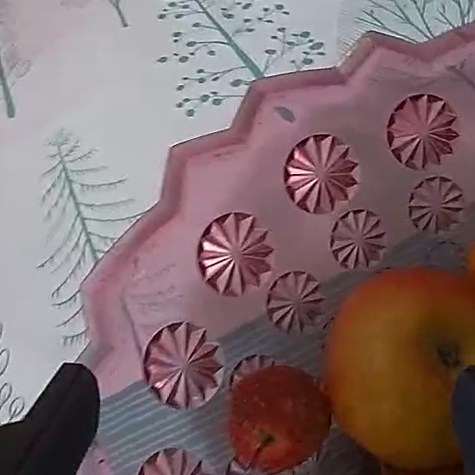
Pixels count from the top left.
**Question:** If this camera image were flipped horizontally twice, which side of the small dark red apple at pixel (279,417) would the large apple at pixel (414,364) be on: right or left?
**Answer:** right

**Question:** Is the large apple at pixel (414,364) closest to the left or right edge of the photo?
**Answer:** right

